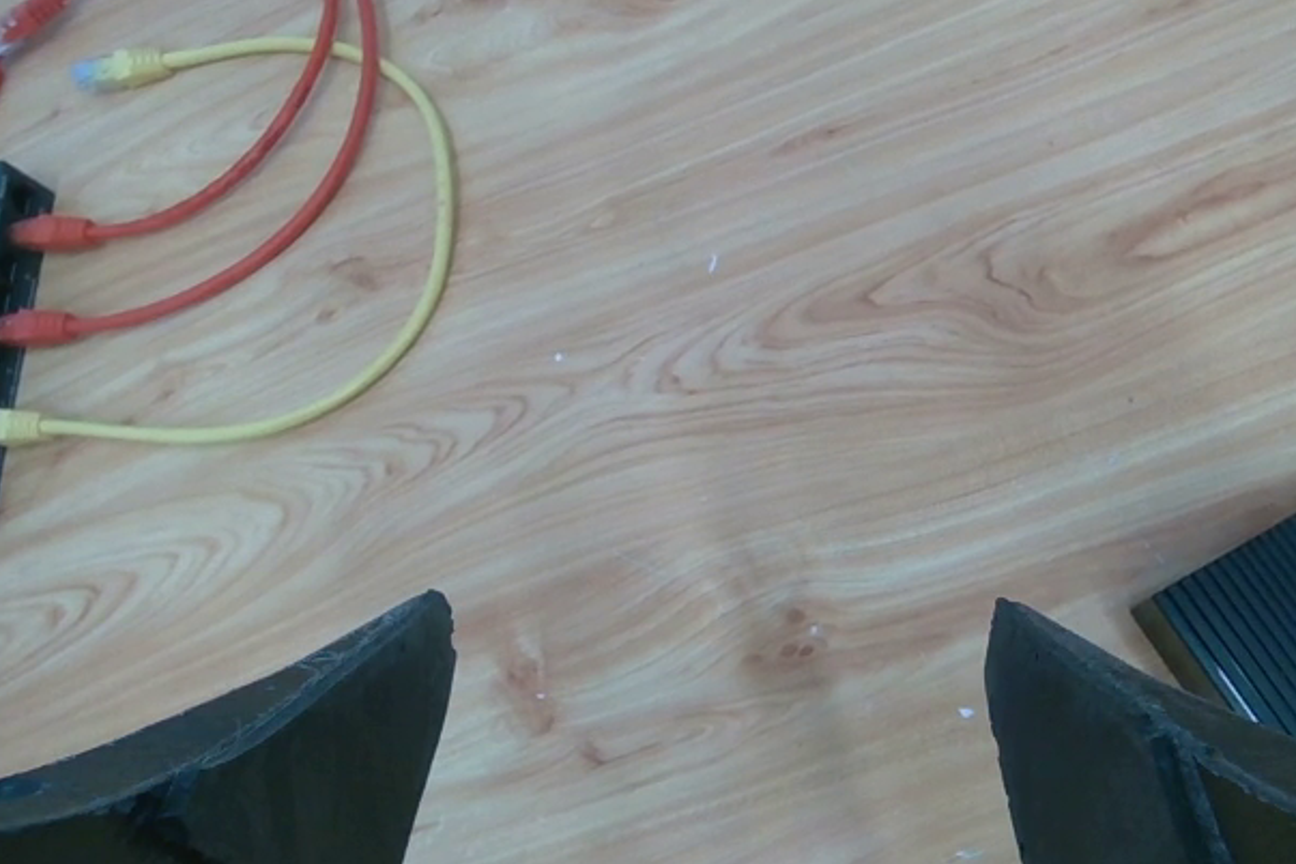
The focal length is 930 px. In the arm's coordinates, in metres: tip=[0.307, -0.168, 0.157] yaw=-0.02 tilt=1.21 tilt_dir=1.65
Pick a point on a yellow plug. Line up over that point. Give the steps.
Yellow plug: at (1, 426)
Spot straight below the gripper: (828, 707)
Error right in the picture: about -0.321 m
Error up in the picture: about 0.111 m
Picture right, in the arm's axes = (cos(yaw), sin(yaw)) = (cos(-0.02), sin(-0.02)) = (1.000, -0.020)
Picture up, in the arm's axes = (-sin(yaw), cos(yaw)) = (0.020, 1.000)
Move = error right * picture right + error up * picture up = -0.321 * (1.000, -0.020) + 0.111 * (0.020, 1.000) = (-0.319, 0.117) m
Goal = tip + move = (0.307, -0.168) + (-0.319, 0.117) = (-0.012, -0.051) m
Length of the move = sqrt((-0.319)^2 + 0.117^2) = 0.340 m
Lined up already (within 0.02 m)? 0.340 >= 0.02, so no
